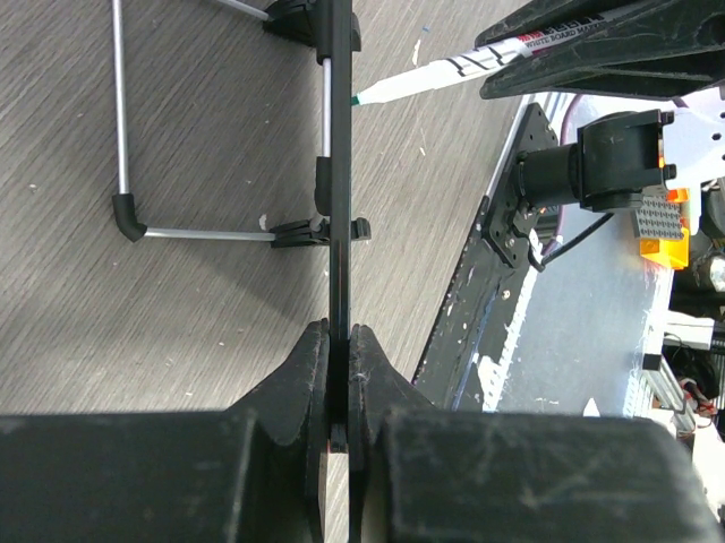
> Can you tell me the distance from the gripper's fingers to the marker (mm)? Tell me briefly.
I estimate 108 millimeters.
